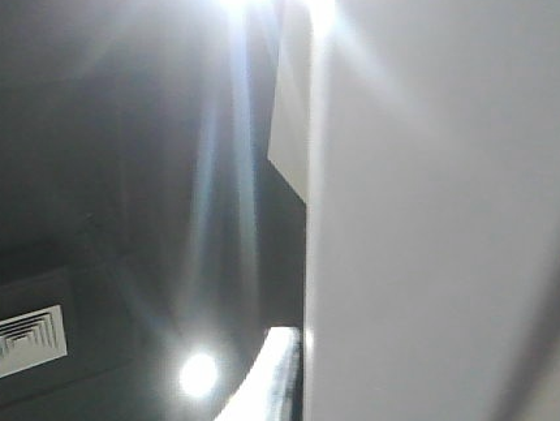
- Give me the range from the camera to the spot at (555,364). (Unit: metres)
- ~0.491 metres
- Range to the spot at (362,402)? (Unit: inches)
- ~2.8 inches
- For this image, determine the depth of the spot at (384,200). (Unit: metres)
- ~0.060 metres
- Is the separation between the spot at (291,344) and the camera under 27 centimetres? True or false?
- true
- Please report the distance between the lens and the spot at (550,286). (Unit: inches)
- ~1.9 inches
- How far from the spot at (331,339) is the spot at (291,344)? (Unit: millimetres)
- ~41 millimetres
